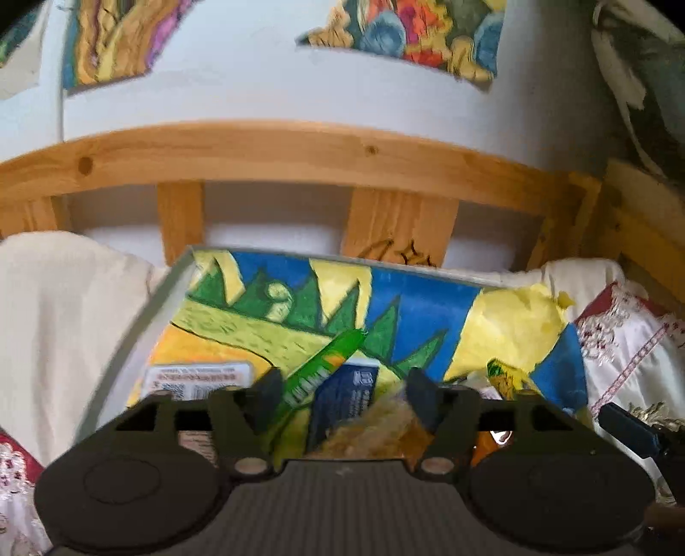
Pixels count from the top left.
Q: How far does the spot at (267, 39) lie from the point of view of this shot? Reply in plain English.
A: I'd say 24.0 centimeters.
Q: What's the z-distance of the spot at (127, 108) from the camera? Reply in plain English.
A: Looks like 24.3 centimeters.
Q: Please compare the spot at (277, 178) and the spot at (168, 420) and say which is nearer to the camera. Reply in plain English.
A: The spot at (168, 420) is closer to the camera.
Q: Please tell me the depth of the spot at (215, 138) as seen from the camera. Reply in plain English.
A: 23.5 centimeters.
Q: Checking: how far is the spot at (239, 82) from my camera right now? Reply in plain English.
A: Close to 26.3 centimeters.
